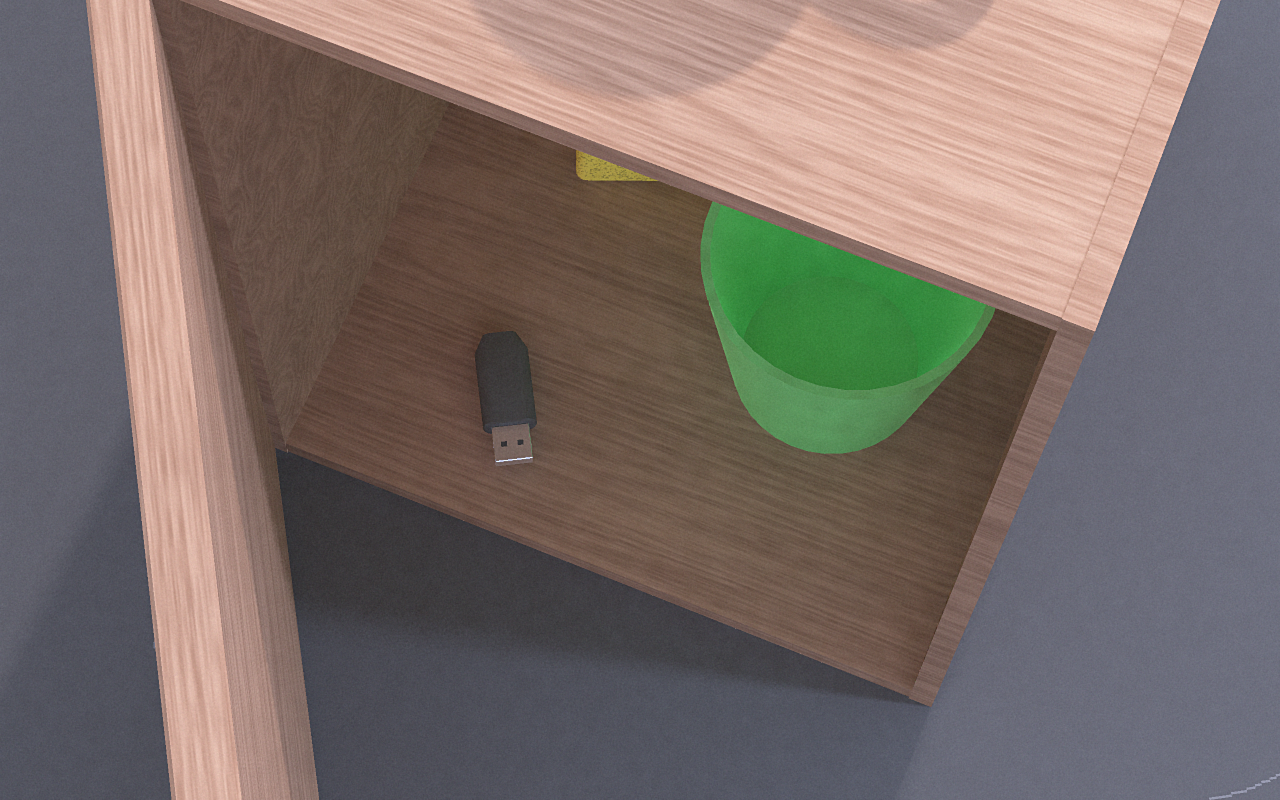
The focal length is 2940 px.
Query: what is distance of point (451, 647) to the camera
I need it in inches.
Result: 36.5
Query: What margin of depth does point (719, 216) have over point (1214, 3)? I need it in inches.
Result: 8.7
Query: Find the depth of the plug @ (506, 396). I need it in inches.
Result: 37.0
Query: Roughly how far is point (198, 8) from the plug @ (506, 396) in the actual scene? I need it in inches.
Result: 10.6
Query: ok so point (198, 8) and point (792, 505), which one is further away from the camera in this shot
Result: point (792, 505)
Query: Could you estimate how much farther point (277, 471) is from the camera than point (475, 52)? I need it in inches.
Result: 11.2
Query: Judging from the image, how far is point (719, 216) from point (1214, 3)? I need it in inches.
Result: 9.8
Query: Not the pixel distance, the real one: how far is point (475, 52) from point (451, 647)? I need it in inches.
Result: 12.4
